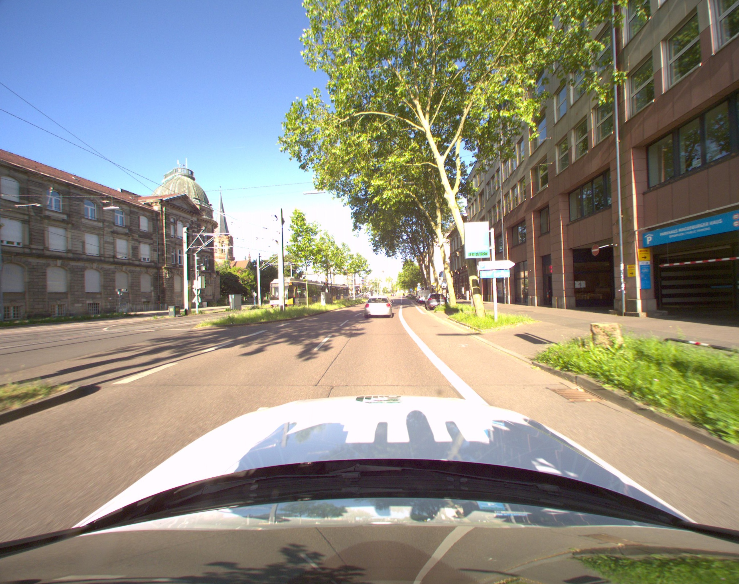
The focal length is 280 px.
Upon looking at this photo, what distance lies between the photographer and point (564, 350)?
515 centimetres

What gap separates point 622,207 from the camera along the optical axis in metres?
12.6

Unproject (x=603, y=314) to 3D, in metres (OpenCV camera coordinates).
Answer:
(11.01, 1.14, 13.32)

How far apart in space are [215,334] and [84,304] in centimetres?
3670

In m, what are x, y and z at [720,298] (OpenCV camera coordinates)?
(19.35, 0.44, 15.46)

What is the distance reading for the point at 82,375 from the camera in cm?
543

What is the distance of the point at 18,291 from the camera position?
28115 mm

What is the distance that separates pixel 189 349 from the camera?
7.95 meters

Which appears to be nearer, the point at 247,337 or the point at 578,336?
the point at 578,336

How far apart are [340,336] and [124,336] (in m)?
8.08

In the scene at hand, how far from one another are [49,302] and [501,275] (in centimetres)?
5004

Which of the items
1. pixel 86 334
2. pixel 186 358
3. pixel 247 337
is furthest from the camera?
pixel 86 334

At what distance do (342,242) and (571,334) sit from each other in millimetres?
37026

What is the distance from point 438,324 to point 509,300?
16732mm

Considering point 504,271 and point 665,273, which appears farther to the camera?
point 504,271

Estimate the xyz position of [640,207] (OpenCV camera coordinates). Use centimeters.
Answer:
(1143, -353, 1190)

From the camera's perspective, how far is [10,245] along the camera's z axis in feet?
90.4

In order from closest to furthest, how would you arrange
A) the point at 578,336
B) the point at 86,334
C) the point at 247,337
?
the point at 578,336, the point at 247,337, the point at 86,334

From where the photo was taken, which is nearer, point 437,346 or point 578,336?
point 578,336

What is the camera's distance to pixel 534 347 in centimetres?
714

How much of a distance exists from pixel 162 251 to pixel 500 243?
4964cm

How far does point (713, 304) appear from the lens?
1483cm

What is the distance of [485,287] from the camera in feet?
118
